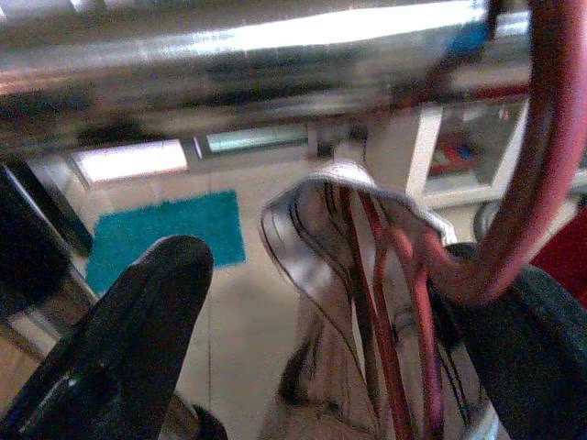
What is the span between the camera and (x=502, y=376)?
0.070m

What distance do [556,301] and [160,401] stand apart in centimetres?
7.5

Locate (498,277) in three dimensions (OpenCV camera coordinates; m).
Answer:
(0.034, 0.010, 0.063)

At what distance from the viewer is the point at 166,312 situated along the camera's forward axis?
2.91 inches

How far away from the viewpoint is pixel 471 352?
8.0 centimetres

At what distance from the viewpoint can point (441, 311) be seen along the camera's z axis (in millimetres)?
87

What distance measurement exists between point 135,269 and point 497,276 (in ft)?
0.225

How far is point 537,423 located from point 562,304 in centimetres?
2.0

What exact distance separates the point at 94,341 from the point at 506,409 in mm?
74

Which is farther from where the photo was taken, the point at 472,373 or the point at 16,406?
the point at 472,373

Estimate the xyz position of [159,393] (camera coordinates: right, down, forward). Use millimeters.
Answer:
(-27, 34, 72)

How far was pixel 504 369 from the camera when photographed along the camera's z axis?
0.228ft

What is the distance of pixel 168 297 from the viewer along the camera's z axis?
0.244 feet

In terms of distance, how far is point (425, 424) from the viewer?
92 millimetres

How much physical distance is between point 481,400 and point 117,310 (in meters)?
0.084

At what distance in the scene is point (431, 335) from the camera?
0.086 metres

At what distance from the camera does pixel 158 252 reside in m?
0.084

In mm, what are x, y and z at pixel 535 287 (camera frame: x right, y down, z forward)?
(42, 12, 65)

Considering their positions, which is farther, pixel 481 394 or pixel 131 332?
pixel 481 394

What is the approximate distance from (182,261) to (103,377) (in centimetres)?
2.9

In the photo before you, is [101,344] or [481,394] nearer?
[101,344]
